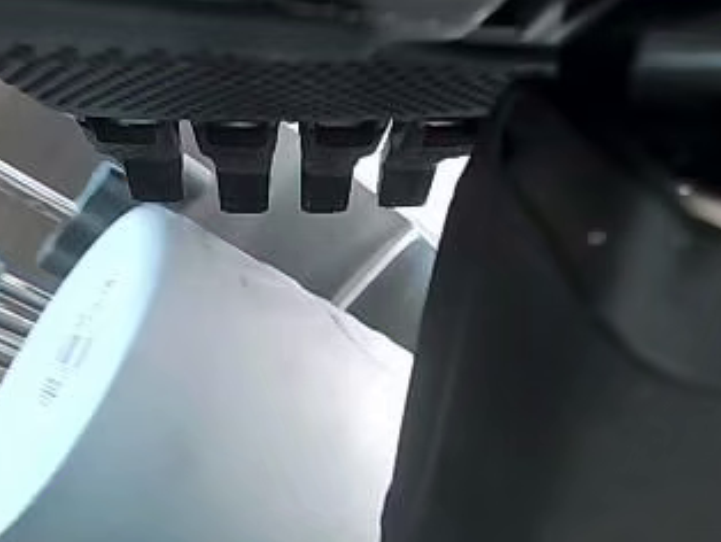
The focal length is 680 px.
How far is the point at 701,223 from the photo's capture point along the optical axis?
4.3 centimetres

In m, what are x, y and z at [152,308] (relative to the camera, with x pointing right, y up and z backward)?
(-0.034, -0.006, -0.108)

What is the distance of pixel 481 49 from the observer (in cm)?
6.2

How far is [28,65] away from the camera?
0.070m

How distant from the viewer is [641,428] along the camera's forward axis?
50mm

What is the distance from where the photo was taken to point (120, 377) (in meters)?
0.101

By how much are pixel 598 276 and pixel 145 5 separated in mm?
38

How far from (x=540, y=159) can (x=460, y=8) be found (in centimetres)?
1.3

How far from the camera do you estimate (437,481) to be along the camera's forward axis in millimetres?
66

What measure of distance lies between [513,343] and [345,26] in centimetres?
2.9

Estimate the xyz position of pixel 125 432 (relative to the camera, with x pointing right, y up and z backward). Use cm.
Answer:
(-3.6, -2.5, -10.0)

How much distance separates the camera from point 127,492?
0.332 ft

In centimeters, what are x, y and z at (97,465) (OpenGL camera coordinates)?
(-4.0, -2.9, -9.9)

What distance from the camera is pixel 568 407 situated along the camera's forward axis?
0.170ft

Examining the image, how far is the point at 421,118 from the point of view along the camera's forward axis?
3.31 inches
